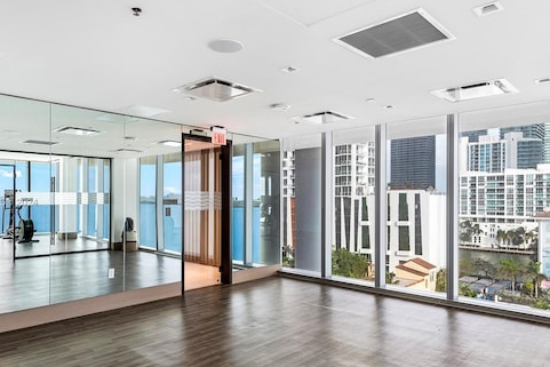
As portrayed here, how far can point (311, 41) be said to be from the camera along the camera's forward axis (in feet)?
11.7

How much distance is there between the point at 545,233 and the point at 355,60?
4.06 m

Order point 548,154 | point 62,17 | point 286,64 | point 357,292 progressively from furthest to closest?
point 357,292 > point 548,154 > point 286,64 > point 62,17

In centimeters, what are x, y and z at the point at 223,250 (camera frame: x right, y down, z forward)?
(-105, 137, 813)

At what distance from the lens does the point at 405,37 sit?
350cm

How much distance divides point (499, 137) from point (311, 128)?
122 inches

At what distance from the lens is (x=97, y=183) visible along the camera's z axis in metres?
6.16

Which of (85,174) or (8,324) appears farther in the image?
(85,174)

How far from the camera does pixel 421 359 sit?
4.23m

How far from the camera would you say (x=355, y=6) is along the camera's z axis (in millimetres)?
2938

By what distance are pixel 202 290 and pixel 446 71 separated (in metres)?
5.31

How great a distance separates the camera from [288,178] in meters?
9.14

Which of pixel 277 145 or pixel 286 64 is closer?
pixel 286 64

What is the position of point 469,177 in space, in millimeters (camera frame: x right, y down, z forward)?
(3097, -82, 6634)

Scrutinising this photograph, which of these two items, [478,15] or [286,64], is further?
[286,64]

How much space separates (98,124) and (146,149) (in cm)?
95

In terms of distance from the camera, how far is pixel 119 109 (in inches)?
235

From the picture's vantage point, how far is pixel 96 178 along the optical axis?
20.2ft

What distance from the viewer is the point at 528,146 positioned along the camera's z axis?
20.0 feet

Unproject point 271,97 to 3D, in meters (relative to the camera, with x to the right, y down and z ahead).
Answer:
(-0.05, -1.12, 5.39)

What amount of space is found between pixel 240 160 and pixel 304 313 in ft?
11.9

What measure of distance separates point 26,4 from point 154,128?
403 cm

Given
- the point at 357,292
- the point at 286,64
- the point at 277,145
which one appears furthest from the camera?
the point at 277,145
